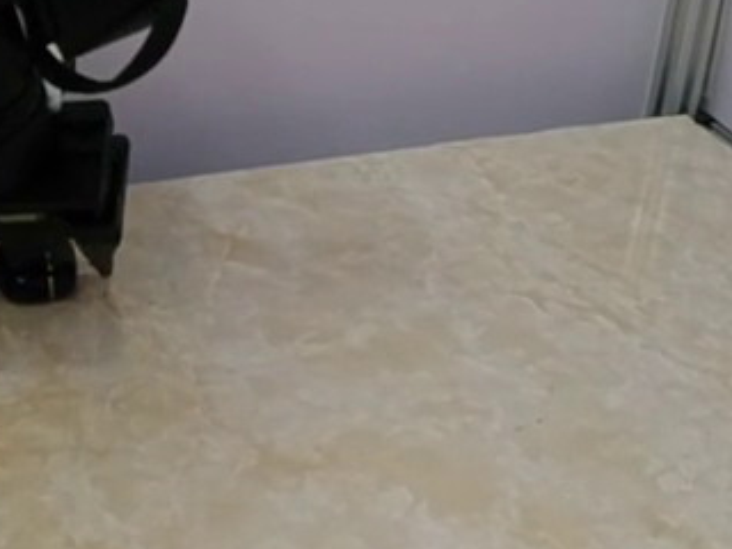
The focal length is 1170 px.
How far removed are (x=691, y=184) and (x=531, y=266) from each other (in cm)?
17.9

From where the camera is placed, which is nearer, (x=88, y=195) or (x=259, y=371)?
(x=88, y=195)

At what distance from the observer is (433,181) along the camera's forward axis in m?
0.77

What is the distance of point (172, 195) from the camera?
72.7cm

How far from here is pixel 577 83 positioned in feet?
2.99

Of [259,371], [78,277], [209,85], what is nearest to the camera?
[259,371]

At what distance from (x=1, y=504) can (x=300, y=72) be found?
16.41 inches

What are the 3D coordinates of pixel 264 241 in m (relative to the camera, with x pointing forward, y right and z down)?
(0.689, -0.060, -0.020)

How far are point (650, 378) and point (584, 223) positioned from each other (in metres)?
0.16

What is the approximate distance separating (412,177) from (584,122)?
22.7 centimetres

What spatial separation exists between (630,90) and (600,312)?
344 mm

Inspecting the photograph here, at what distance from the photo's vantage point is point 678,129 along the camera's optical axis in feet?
2.87

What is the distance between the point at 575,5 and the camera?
0.87 metres

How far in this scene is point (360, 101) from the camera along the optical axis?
0.84 m

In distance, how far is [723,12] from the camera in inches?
35.20

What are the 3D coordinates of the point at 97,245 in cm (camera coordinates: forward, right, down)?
(56.0, -13.1, -1.4)

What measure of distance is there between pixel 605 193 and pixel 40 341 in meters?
0.39

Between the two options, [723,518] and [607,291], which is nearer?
[723,518]

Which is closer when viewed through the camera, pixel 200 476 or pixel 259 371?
pixel 200 476

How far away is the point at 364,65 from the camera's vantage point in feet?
2.71

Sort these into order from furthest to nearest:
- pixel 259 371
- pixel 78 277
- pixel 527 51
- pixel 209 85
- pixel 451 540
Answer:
1. pixel 527 51
2. pixel 209 85
3. pixel 78 277
4. pixel 259 371
5. pixel 451 540

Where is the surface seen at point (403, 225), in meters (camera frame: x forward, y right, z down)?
(0.716, 0.023, -0.030)

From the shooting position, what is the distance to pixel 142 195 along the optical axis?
2.387ft
